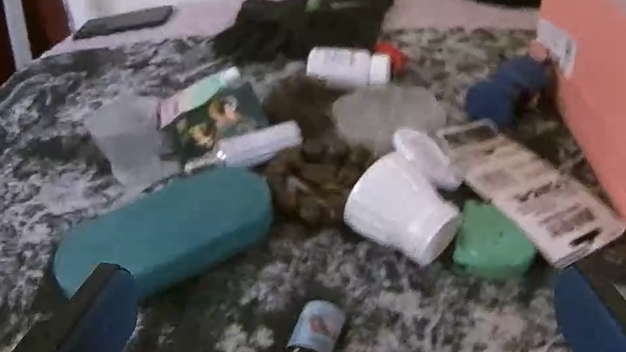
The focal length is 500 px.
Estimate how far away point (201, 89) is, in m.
0.445
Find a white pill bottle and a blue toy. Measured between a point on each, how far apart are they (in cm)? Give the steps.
White pill bottle: pixel (349, 67), depth: about 48.0 cm
Blue toy: pixel (510, 90), depth: about 41.8 cm
Gap in the image plane: about 14.1 cm
Depth gap = 48.0 - 41.8 = 6.2 cm
Total distance = sqrt(gap in the image plane^2 + depth gap^2) = sqrt(14.1^2 + 6.2^2) = 15.4 cm
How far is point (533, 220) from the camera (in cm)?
31.0
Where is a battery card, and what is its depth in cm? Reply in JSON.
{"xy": [536, 194], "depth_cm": 33.5}
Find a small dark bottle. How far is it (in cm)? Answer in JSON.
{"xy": [316, 330], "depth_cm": 24.9}
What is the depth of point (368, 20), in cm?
61.3
